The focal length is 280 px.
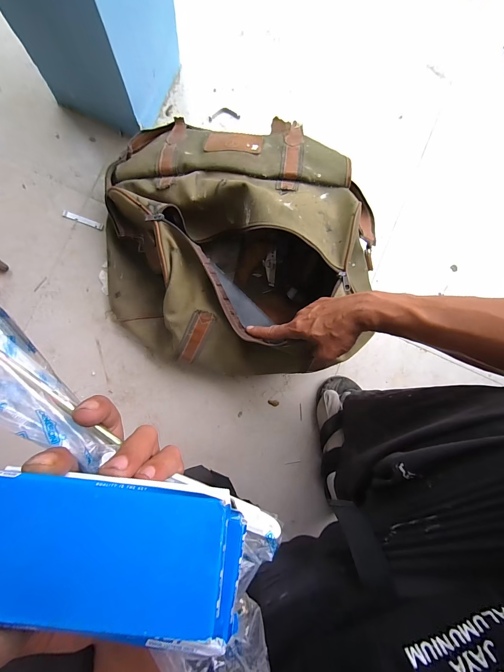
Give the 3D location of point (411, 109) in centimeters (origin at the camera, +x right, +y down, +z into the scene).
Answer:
(35.8, -50.7, 63.3)

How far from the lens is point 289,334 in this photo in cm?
39.9

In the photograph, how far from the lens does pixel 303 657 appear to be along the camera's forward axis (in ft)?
0.62

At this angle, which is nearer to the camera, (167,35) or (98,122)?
(167,35)

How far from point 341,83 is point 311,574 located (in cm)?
87.2

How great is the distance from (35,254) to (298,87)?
634 millimetres

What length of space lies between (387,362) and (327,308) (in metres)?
0.33

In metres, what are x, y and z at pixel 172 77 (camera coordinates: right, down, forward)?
(-0.159, -0.517, 0.565)

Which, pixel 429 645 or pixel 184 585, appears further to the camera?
pixel 429 645

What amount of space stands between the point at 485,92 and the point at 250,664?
1069 mm

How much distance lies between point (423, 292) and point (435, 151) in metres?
0.32

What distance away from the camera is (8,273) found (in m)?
0.53

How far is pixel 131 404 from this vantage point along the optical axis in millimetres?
549

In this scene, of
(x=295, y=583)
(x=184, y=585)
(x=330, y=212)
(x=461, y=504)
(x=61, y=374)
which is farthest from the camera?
(x=61, y=374)

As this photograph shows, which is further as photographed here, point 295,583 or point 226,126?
point 226,126

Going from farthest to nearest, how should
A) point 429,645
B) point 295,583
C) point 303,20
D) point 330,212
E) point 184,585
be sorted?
point 303,20
point 330,212
point 295,583
point 429,645
point 184,585

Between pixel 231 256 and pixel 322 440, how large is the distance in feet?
1.36

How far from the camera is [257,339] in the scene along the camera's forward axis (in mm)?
433

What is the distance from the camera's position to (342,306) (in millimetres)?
354

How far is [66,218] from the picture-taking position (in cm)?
54.6

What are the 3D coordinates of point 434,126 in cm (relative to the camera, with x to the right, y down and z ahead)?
(41.3, -47.6, 64.1)

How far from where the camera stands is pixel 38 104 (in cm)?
54.5

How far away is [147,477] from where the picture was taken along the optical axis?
0.18 metres
